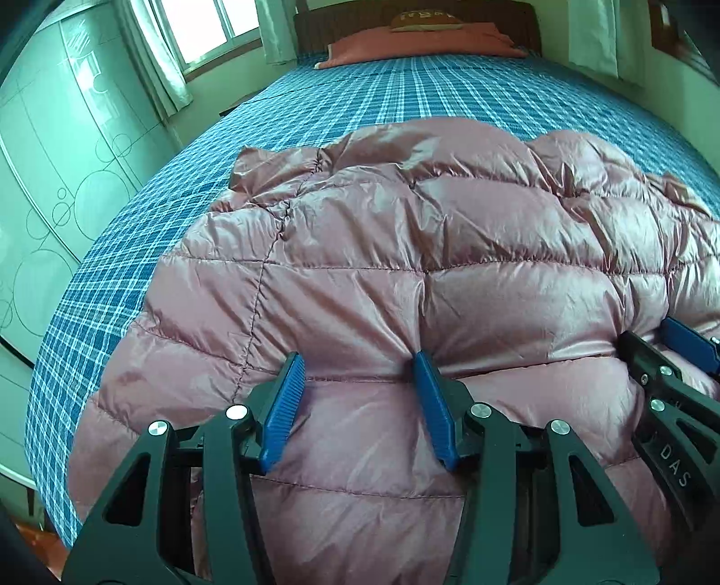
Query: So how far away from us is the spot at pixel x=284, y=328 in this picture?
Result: approx. 12.8 cm
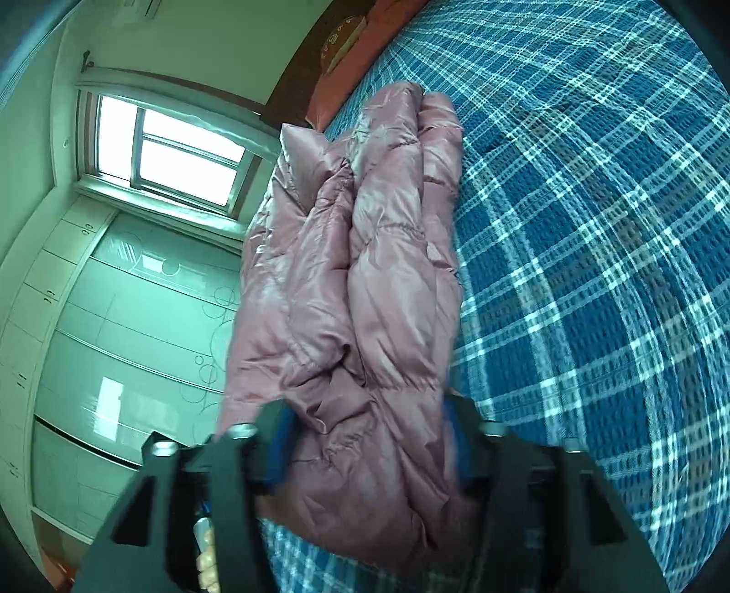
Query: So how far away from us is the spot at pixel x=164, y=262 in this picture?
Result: approx. 245.3 cm
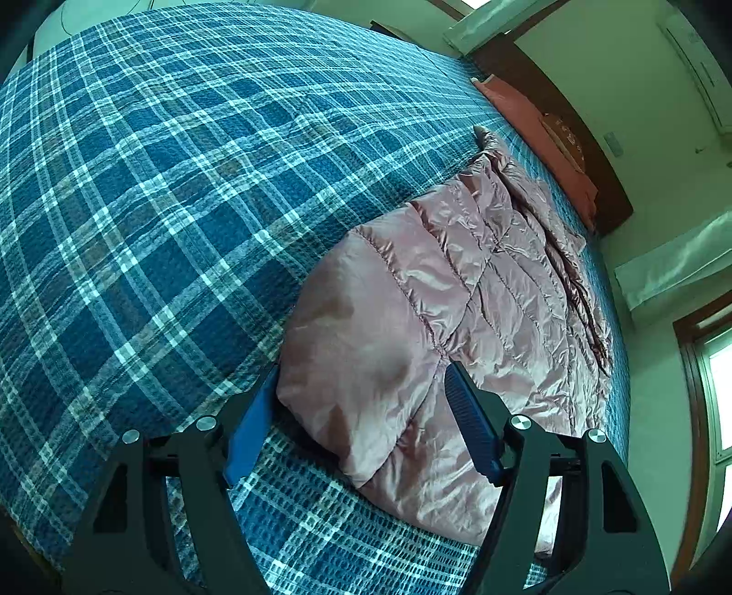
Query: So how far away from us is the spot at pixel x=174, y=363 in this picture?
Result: approx. 9.1 cm
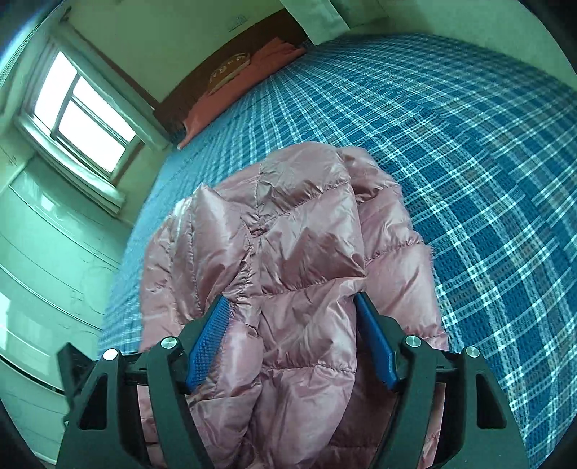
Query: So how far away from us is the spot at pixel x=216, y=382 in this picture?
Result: approx. 10.0 cm
